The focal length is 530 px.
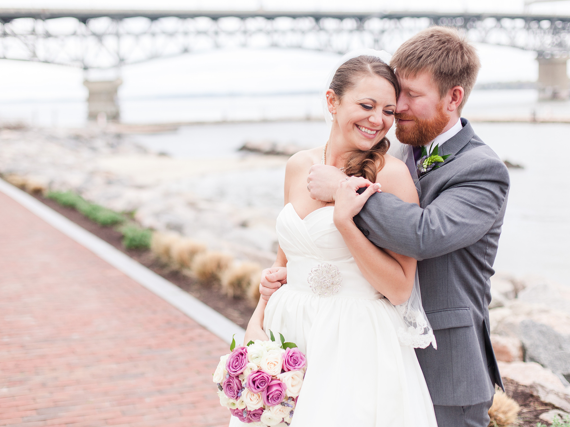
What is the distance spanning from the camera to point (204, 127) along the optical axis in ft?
235

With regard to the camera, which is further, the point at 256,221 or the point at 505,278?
the point at 256,221

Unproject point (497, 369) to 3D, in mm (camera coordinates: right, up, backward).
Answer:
(888, -653, -2194)

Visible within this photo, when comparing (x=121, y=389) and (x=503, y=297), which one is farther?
(x=503, y=297)

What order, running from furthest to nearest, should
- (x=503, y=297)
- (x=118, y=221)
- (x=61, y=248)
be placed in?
(x=118, y=221)
(x=61, y=248)
(x=503, y=297)

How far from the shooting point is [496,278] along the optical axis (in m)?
8.45

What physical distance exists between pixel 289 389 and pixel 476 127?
69.5m

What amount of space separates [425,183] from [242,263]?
541cm

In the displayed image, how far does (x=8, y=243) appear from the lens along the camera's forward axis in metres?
9.21

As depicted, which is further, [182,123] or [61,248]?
[182,123]

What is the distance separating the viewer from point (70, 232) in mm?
10134

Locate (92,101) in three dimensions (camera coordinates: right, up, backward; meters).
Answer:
(-22.87, 13.39, -63.81)

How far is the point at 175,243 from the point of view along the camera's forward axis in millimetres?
8243

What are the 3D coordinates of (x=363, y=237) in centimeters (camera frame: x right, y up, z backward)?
(28, -8, -185)

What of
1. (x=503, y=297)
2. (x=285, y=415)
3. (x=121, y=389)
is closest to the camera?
(x=285, y=415)

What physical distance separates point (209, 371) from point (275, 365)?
297cm

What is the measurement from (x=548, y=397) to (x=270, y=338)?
2599 mm

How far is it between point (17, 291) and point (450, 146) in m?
6.40

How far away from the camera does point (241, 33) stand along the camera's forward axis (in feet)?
231

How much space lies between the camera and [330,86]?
2191 mm

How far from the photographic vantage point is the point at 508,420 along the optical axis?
334 cm

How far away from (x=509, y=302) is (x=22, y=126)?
39843mm

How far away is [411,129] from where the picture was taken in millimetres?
2075
